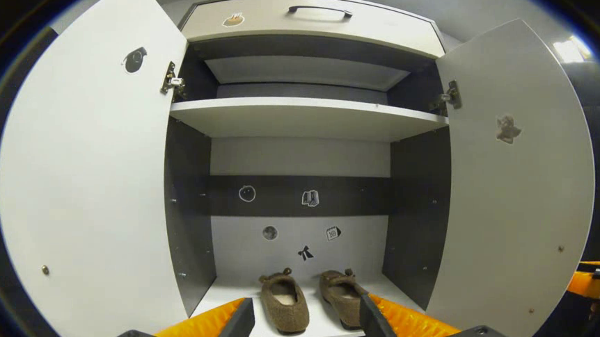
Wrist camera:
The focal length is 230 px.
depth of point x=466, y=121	0.299 metres.
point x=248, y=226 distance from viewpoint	0.568 metres.
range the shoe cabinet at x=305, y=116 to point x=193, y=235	0.367 metres.
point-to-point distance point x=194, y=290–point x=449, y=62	0.756 metres.
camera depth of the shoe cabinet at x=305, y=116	0.415 metres.
